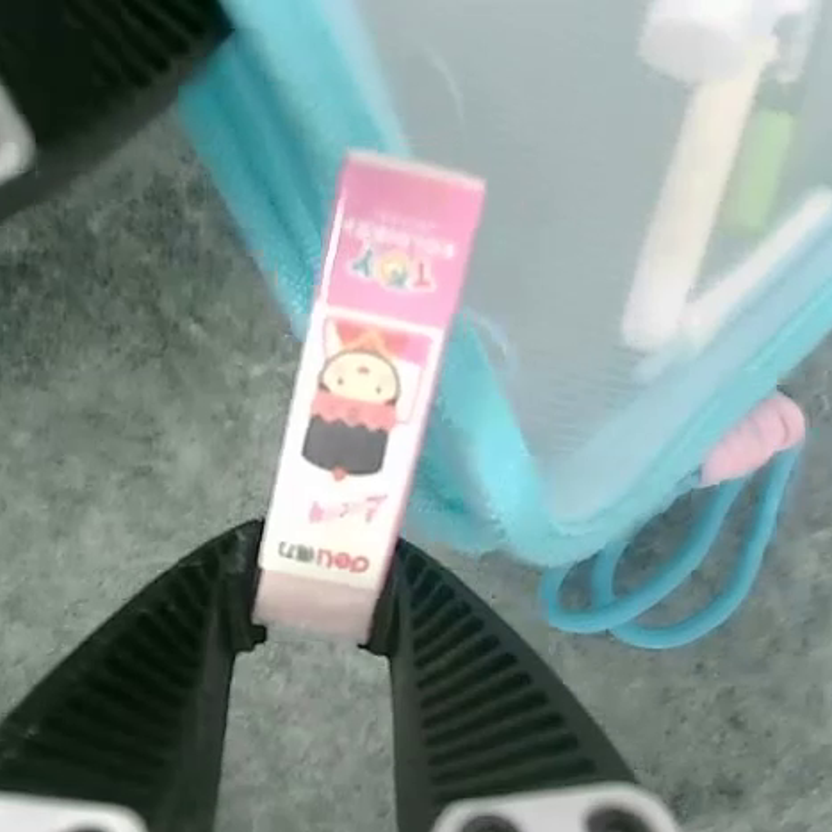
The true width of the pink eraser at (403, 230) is 1.9 centimetres.
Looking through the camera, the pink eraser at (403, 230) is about 11.0 centimetres away.
